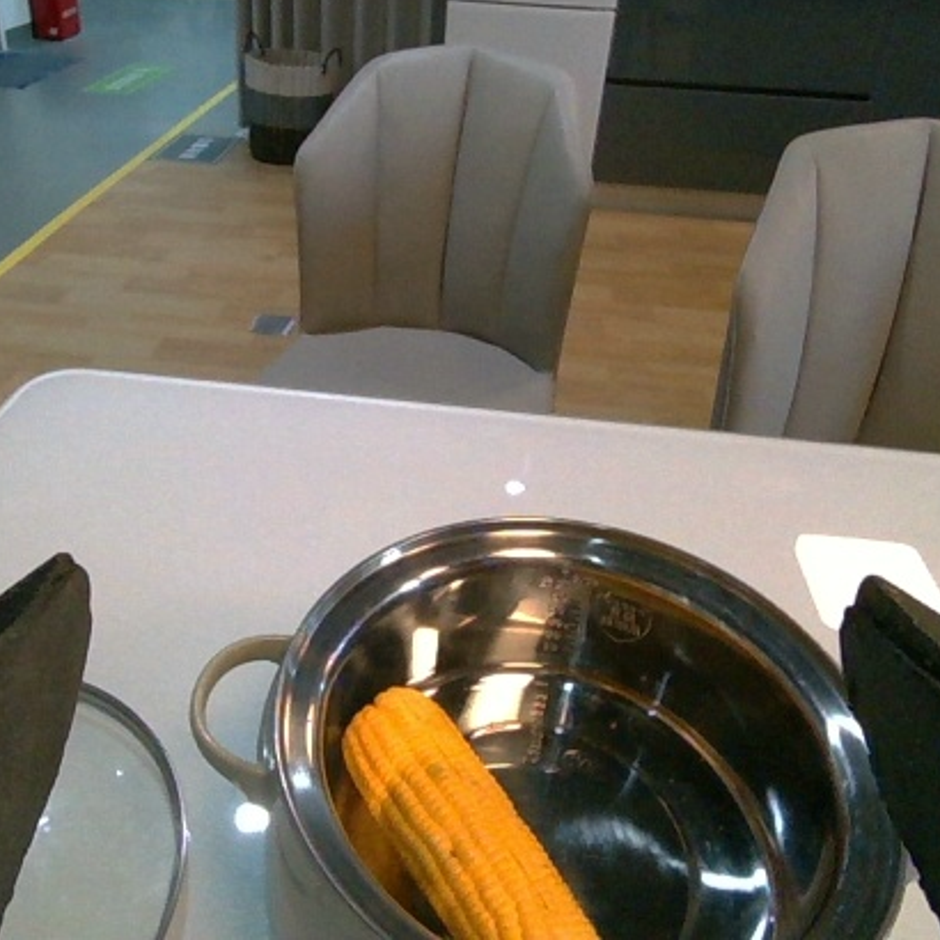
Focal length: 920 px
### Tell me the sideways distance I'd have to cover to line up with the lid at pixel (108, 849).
14.1 cm to the left

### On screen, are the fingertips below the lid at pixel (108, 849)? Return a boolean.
false

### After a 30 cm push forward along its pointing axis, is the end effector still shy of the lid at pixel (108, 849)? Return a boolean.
false

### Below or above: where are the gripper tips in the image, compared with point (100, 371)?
below

